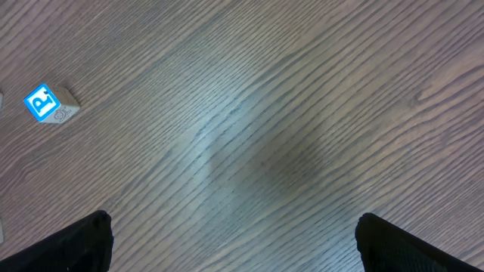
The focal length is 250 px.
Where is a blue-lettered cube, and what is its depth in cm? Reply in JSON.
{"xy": [51, 103], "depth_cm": 24.9}
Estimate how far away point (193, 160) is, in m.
0.272
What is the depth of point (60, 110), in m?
0.256
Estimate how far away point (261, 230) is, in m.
0.269
